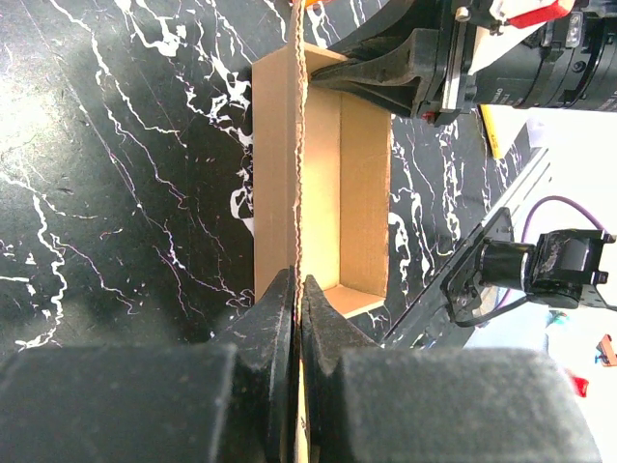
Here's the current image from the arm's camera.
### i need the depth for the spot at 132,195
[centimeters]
Somewhere near 22.0 centimeters.

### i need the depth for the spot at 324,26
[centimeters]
Somewhere near 31.1 centimeters.

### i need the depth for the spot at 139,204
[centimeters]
Somewhere near 22.3 centimeters.

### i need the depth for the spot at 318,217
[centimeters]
Somewhere near 31.0 centimeters.

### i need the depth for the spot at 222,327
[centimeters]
Somewhere near 26.7 centimeters.

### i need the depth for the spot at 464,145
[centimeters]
Somewhere near 48.3 centimeters.

